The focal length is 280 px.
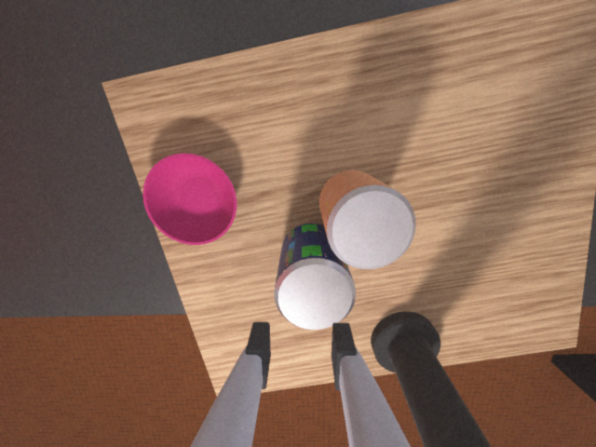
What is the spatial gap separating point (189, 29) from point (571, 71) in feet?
1.302

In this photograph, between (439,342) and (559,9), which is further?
(439,342)

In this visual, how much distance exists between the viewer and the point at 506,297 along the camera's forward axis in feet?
1.220

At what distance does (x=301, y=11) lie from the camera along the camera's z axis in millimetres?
278

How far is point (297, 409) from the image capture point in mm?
1669

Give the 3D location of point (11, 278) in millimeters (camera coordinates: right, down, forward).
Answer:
(-380, 74, 371)

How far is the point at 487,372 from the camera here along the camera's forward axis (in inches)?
61.93

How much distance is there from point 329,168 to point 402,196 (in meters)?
0.118

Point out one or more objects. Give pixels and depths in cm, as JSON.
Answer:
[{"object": "bowl", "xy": [189, 198], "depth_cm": 33.1}, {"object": "can", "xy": [366, 220], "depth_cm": 22.7}]

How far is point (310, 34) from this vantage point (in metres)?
0.283

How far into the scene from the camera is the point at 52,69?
29.6cm

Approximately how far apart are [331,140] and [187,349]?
5.251ft

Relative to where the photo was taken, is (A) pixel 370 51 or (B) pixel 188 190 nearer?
(A) pixel 370 51

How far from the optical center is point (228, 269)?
14.30 inches

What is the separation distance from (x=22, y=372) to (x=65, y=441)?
559mm

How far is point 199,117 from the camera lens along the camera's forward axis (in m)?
0.308

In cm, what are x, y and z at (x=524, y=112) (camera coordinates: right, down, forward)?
(24.6, -12.1, 30.3)
